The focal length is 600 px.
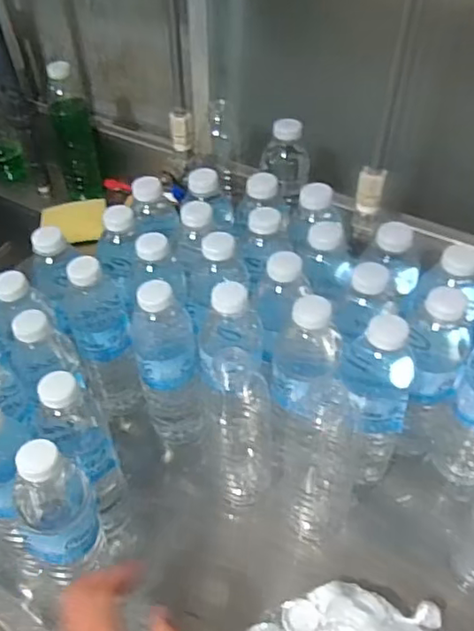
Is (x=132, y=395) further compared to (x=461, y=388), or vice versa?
(x=132, y=395)

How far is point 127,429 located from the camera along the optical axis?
2.180 feet

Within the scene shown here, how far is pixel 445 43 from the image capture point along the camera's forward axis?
0.684 m

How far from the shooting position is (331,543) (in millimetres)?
580

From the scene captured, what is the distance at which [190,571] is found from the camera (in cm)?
57.1

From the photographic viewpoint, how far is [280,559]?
2.001 ft

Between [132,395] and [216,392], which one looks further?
[132,395]

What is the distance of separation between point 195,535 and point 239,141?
570 mm

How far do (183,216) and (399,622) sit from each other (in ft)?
1.365

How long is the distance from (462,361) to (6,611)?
18.50 inches

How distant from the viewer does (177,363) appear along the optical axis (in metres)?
0.560

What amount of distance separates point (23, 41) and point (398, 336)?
94.2cm

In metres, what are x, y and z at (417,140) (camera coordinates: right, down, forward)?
(0.212, -0.208, 0.775)

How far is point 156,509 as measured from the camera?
598 mm

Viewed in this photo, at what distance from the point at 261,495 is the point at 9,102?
684mm

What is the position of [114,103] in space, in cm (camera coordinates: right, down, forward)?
(-22.5, -37.2, 107.9)

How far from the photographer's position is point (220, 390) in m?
0.583

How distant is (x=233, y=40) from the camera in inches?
32.99

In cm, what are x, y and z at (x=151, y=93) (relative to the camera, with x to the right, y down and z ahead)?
(-14.9, -36.6, 101.9)

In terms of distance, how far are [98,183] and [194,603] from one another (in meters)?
0.679

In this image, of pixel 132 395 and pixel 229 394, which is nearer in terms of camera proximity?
pixel 229 394
